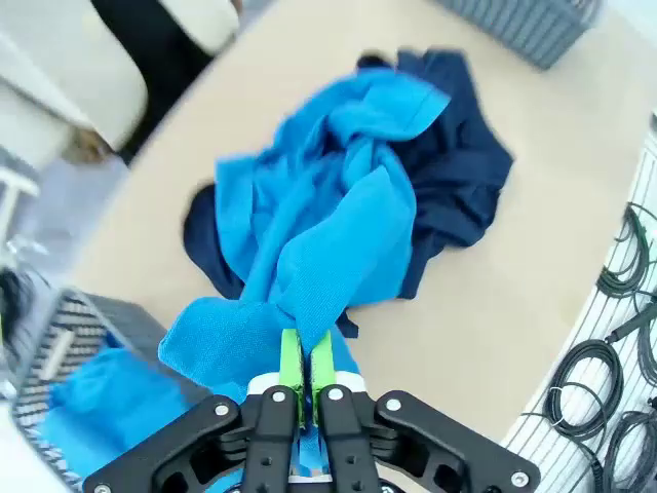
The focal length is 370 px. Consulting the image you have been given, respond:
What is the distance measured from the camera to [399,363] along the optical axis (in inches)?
16.03

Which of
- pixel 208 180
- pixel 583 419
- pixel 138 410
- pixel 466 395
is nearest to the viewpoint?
pixel 138 410

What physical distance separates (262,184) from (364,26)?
0.940ft

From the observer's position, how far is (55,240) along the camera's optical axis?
1.372 m

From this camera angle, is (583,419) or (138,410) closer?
(138,410)

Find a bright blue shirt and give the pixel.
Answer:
(330, 240)

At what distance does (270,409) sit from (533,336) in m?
0.415

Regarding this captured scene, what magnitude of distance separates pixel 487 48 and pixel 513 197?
0.224 meters

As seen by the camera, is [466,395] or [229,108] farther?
[229,108]

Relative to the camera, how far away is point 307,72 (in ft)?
1.474

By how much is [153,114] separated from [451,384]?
0.650 metres

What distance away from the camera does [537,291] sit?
1.339ft

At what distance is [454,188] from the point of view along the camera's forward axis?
380 millimetres

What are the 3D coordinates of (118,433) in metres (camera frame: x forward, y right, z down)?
(0.222, -0.155, 0.137)

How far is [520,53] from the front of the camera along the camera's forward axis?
0.438m

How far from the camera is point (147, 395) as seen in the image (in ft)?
0.819

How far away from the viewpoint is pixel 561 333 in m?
0.400

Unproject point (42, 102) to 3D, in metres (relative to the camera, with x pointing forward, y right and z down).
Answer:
(0.419, -0.438, -0.226)
